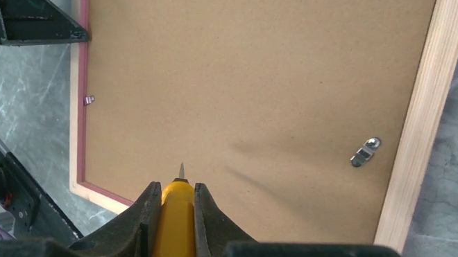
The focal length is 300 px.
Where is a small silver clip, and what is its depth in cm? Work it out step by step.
Location: (366, 152)
Edge pixels: (352, 165), (379, 139)
Span in the image = √((379 - 352)² + (165 - 139)²) = 37 px
Physical span ≈ 2.3 cm
Depth = focal length × physical span / span in the image = 300 × 2.3 / 37 = 18.6 cm
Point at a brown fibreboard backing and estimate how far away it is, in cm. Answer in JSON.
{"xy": [249, 80], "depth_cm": 23.5}
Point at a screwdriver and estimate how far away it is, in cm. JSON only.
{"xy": [173, 249], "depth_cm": 10.0}
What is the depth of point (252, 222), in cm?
25.2
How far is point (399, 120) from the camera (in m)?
0.19
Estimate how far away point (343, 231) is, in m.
0.21
